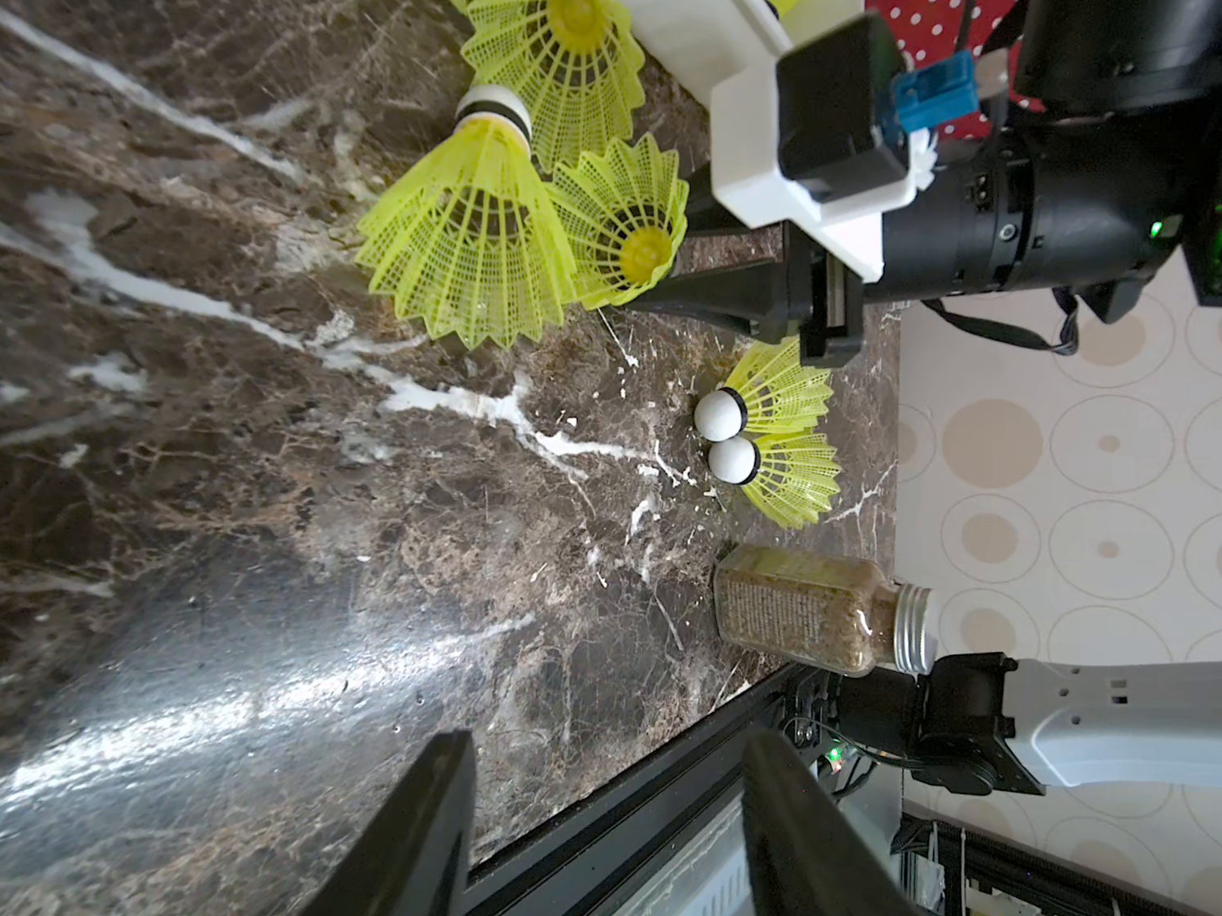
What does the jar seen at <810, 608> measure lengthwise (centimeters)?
11.1 centimeters, roughly.
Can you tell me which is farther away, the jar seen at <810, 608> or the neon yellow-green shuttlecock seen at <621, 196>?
The farther one is the jar.
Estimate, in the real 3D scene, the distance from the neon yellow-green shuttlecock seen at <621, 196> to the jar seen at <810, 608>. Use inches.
I get 8.8 inches.
